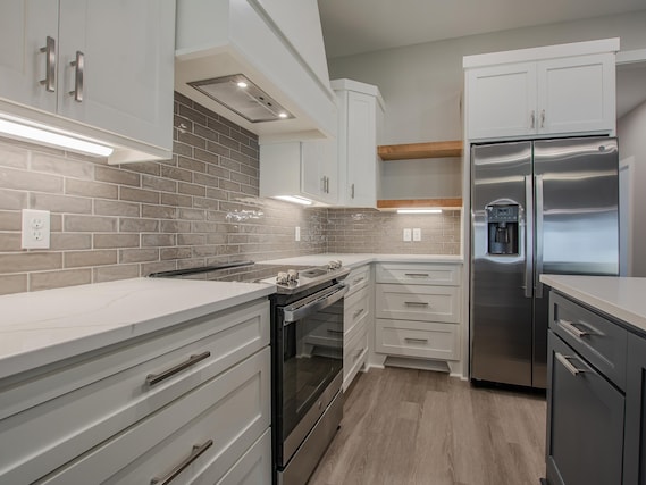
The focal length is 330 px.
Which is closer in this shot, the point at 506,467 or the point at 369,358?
the point at 506,467

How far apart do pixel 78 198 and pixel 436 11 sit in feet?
9.48

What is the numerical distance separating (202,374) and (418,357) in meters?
2.14

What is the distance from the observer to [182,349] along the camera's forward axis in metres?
0.84

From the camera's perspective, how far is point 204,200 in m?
1.76

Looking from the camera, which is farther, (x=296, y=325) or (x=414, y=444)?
(x=414, y=444)

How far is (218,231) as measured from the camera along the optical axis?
6.09 ft

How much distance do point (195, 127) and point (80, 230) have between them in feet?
2.53

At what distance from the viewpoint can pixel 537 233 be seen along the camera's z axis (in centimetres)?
220

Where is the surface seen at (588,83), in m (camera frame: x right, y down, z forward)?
(1.86, -1.11, 2.23)

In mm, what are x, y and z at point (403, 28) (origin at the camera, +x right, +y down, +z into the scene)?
(724, -1902, 2908)

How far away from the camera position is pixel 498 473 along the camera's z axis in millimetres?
1497

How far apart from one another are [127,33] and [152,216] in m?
0.70

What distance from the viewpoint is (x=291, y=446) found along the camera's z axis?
131 cm

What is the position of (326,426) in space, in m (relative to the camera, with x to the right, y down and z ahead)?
(0.02, 0.93, 1.66)

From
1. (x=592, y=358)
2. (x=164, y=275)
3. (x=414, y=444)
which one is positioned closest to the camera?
(x=592, y=358)

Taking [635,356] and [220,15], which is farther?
[220,15]

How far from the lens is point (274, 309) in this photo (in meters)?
1.24

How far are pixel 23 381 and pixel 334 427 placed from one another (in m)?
1.57

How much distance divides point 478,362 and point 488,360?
0.07m

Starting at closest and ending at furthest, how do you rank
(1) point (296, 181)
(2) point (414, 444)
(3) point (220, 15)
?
(3) point (220, 15), (2) point (414, 444), (1) point (296, 181)

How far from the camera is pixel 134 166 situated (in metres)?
1.38

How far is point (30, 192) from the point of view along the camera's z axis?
1.06 meters
